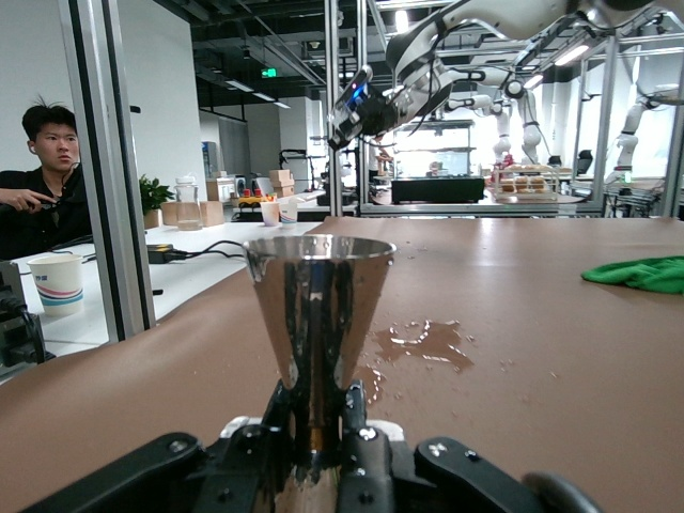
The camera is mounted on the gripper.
Determine the length of the cup at 58,278. -> ~9.1 cm.
What depth does the camera see the metal frame post at 91,32 at? -> ~36.5 cm.
What's the depth to the cup at 58,278? -> ~61.2 cm.
What is the distance between the camera and the metal jigger at 316,282? -> ~10.5 cm.
